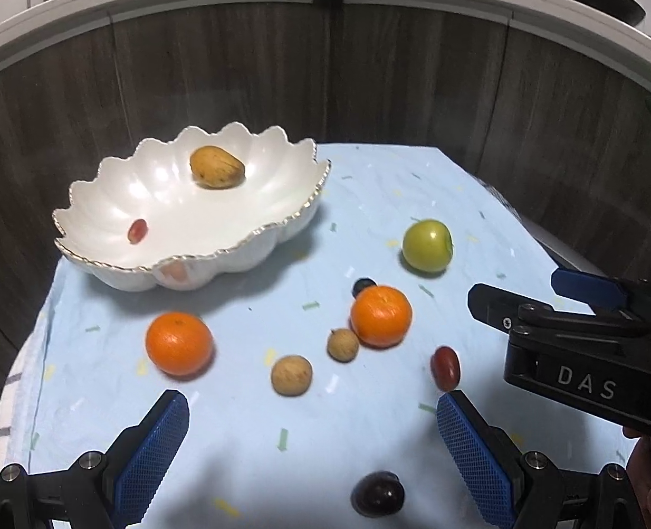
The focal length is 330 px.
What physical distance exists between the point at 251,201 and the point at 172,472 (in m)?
0.29

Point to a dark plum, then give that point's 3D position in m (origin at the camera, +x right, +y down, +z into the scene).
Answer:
[376,492], at (0.028, 0.116, 0.135)

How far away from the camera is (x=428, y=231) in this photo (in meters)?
0.27

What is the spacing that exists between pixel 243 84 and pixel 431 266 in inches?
19.60

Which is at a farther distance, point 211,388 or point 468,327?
point 468,327

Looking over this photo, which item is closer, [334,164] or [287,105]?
[334,164]

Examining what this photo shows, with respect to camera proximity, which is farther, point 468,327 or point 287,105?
point 287,105

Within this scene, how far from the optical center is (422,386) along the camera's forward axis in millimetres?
206

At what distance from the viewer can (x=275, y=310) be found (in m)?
0.25

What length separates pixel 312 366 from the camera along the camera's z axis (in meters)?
0.20

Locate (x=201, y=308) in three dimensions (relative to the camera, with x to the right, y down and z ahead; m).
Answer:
(-0.102, 0.034, 0.250)

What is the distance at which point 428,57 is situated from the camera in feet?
1.53

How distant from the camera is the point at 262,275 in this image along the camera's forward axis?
0.925 feet

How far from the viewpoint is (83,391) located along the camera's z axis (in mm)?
179

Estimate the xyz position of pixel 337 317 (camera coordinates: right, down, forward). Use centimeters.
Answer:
(1.0, 4.1, 25.1)

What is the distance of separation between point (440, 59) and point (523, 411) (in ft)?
1.75

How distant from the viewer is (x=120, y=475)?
55 mm

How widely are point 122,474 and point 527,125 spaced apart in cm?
57.3
